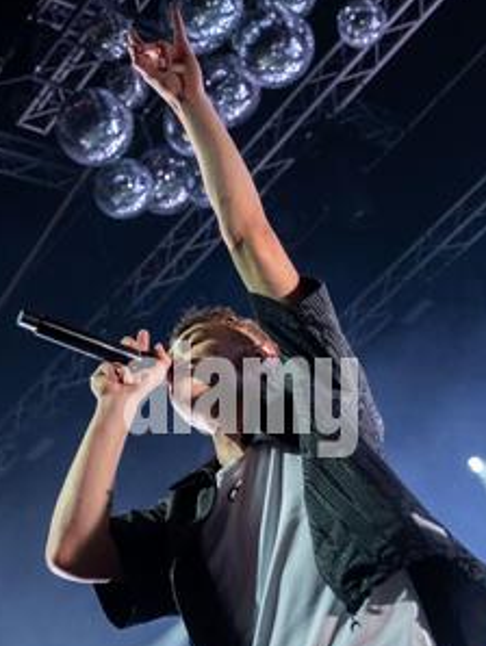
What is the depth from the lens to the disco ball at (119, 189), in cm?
517.2
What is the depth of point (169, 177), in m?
5.316
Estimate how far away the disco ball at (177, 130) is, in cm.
485.2
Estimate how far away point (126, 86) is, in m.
4.895
